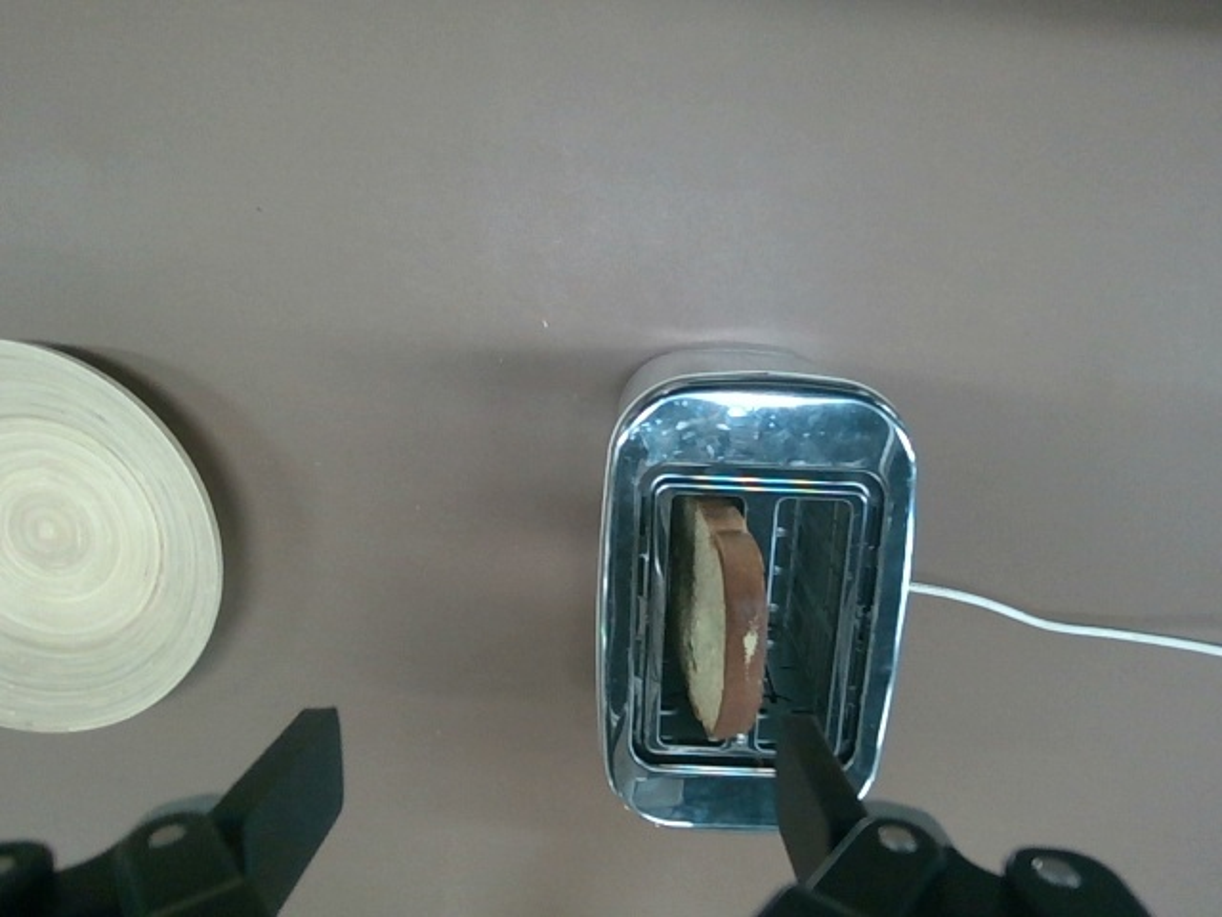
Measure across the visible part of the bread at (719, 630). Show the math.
Actual size ≈ 11.2 cm
Edges: (719, 499), (719, 738)
Apparent size = 738 − 499 = 239 px
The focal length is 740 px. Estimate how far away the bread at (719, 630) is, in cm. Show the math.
Depth = focal length × actual size / apparent size = 740 × 11.2 / 239 = 34.7 cm
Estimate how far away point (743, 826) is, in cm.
40.1
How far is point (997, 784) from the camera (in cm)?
58.9
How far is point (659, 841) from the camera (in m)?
0.613
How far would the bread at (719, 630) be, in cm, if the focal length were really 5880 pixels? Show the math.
Depth = focal length × actual size / apparent size = 5880 × 11.2 / 239 = 275.5 cm
